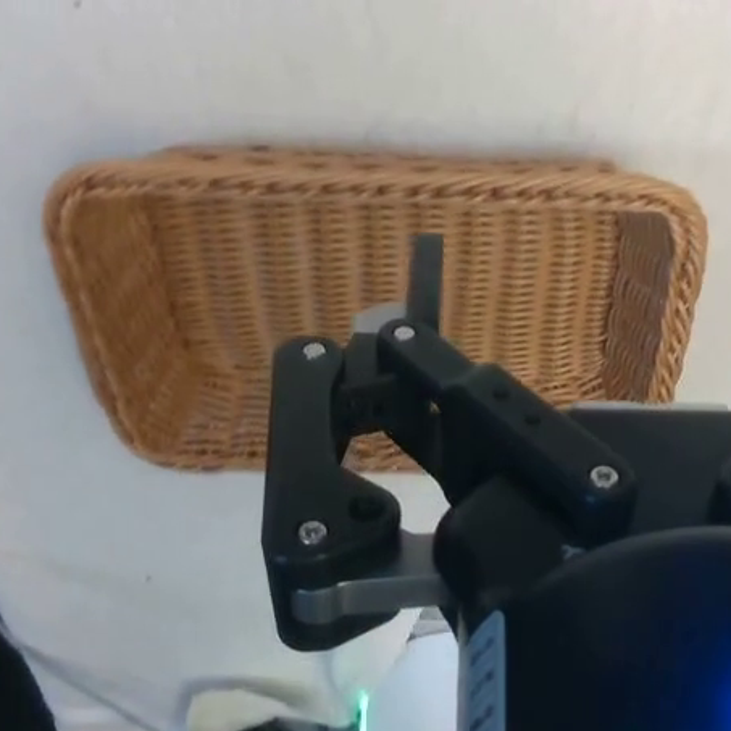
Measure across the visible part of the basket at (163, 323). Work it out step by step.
Actual size ≈ 29.4 cm
Opposite edges: (70, 311), (696, 299)
Size in pixels = √((696 - 70)² + (311 - 299)²) = 626 px
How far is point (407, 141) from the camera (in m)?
0.476
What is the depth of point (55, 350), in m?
0.561
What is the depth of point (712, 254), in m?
0.523
